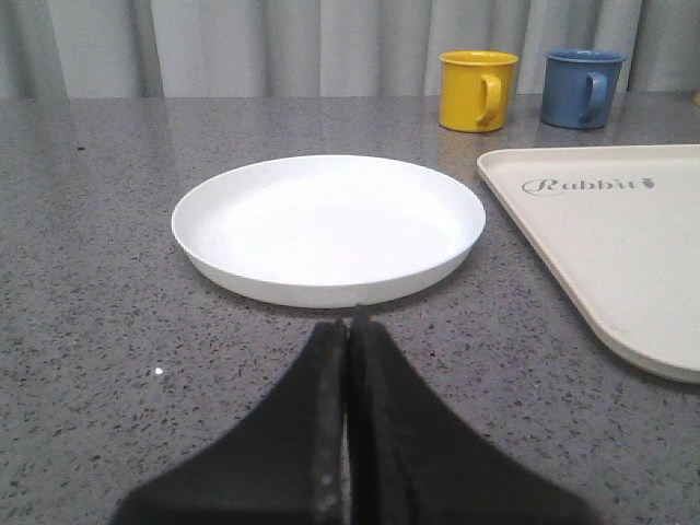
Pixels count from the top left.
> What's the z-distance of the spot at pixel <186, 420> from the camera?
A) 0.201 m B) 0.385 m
A) 0.201 m
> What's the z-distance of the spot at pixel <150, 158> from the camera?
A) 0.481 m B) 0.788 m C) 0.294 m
A) 0.481 m
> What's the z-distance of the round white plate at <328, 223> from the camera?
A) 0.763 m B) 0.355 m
B) 0.355 m
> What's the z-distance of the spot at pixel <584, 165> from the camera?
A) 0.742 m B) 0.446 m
B) 0.446 m
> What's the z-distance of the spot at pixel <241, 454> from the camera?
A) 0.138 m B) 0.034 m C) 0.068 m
C) 0.068 m
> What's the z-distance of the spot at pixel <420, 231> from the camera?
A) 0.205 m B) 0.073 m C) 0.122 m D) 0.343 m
D) 0.343 m
